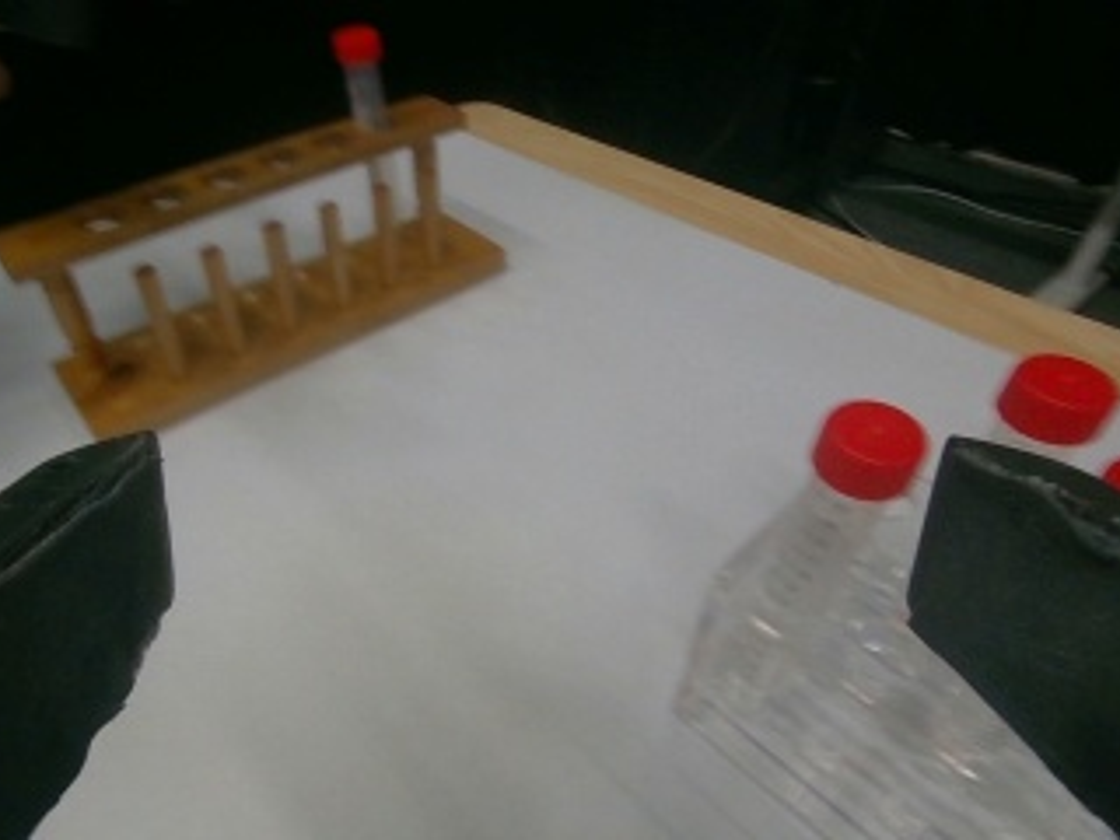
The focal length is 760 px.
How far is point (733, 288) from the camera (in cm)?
42.6
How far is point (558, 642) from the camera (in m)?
0.27
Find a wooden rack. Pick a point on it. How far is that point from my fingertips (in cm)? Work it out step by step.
Where the fingertips would meet: at (521, 463), depth ≈ 11.2 cm
Wooden rack: at (148, 376), depth ≈ 36.2 cm
Ahead = object depth − fingertip depth = 36.2 − 11.2 = 25.0 cm
Right of the fingertips ≈ -15.7 cm
Down from the fingertips ≈ -2.7 cm
Straight-line distance = √(ahead² + right² + down²) = √(25.0² + (-15.7)² + (-2.7)²) = 29.6 cm
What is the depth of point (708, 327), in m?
0.40
